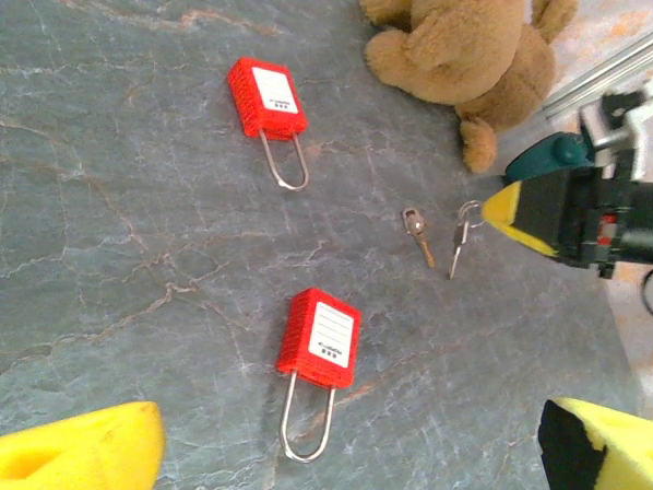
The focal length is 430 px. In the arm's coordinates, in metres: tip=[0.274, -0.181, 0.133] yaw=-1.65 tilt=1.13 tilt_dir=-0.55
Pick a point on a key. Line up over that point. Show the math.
Key: pixel (416, 224)
Going straight down, the gripper lands at: (147, 454)
Gap right in the picture: about 0.179 m
Gap up in the picture: about 0.182 m
Picture right, in the arm's axes = (cos(yaw), sin(yaw)) = (cos(-1.65), sin(-1.65)) = (-0.079, -0.997)
Picture up, in the arm's axes = (-sin(yaw), cos(yaw)) = (0.997, -0.079)
Move = gap right * picture right + gap up * picture up = 0.179 * (-0.079, -0.997) + 0.182 * (0.997, -0.079) = (0.167, -0.193) m
New position = tip + move = (0.274, -0.181) + (0.167, -0.193) = (0.441, -0.374) m
Distance to move = sqrt(0.167^2 + (-0.193)^2) = 0.255 m
Lined up already (within 0.02 m)? 0.255 >= 0.02, so no
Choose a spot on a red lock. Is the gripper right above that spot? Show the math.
Red lock: pixel (321, 338)
Going straight down, the gripper lands at: (147, 454)
Gap right in the picture: about 0.072 m
Gap up in the picture: about 0.060 m
Picture right, in the arm's axes = (cos(yaw), sin(yaw)) = (cos(-1.65), sin(-1.65)) = (-0.079, -0.997)
Picture up, in the arm's axes = (-sin(yaw), cos(yaw)) = (0.997, -0.079)
Move = gap right * picture right + gap up * picture up = 0.072 * (-0.079, -0.997) + 0.060 * (0.997, -0.079) = (0.054, -0.077) m
New position = tip + move = (0.274, -0.181) + (0.054, -0.077) = (0.328, -0.258) m
Distance to move = sqrt(0.054^2 + (-0.077)^2) = 0.094 m
Lined up (within 0.02 m)? 0.094 >= 0.02, so no
